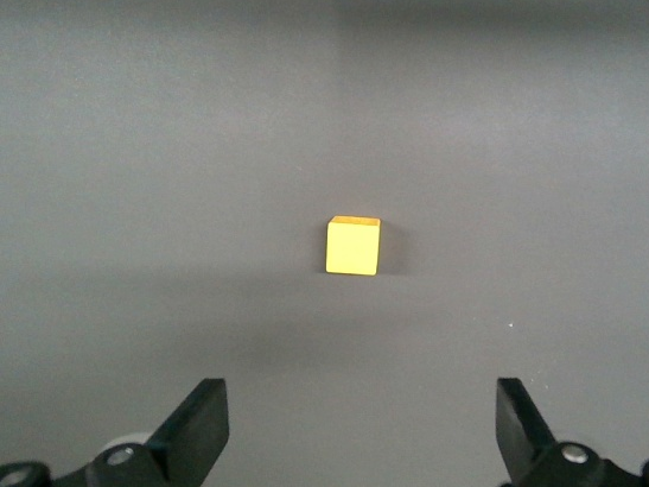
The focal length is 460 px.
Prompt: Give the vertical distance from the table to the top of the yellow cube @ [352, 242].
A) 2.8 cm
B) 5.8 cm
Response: B) 5.8 cm

